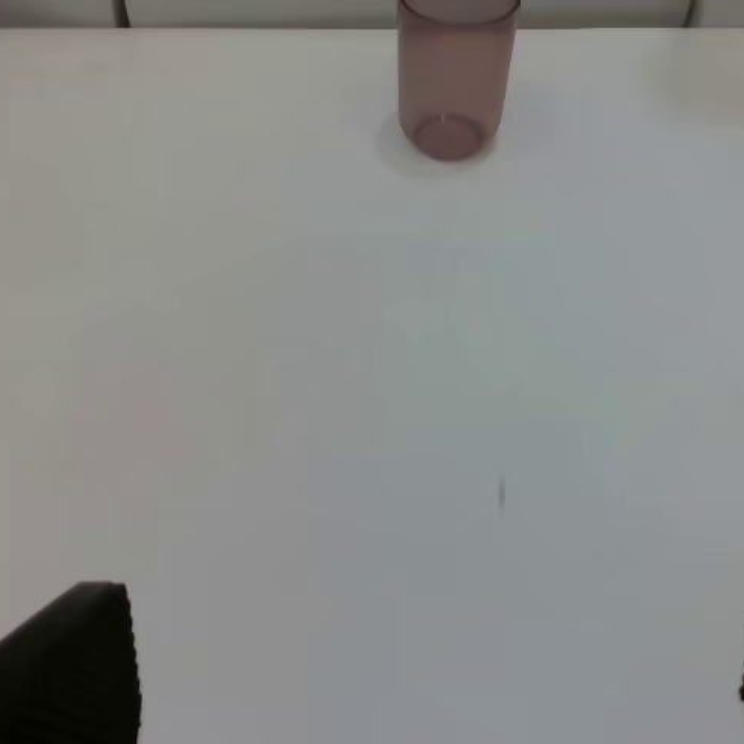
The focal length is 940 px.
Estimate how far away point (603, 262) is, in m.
0.487
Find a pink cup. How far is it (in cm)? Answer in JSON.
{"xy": [456, 70], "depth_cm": 49.0}
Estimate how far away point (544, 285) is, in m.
0.473
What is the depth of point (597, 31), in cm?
62.8
